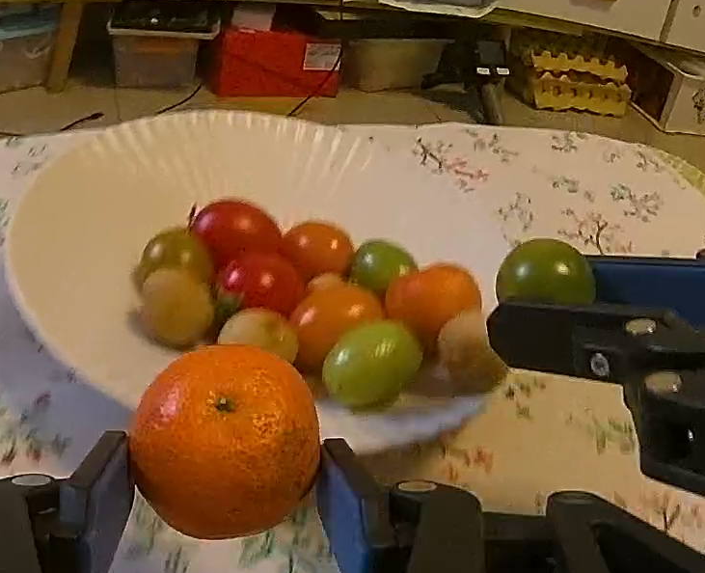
nearer the camera, the spot at x=277, y=422 or the spot at x=286, y=150 ... the spot at x=277, y=422
measured distance the spot at x=466, y=143 to the spot at x=150, y=336 ... 29 cm
the spot at x=286, y=150 to the spot at x=54, y=368 straight line ... 16 cm
the spot at x=249, y=29 depth ... 118 cm
distance from camera to the spot at x=150, y=336 ... 25 cm
the spot at x=157, y=221 camera range ... 31 cm
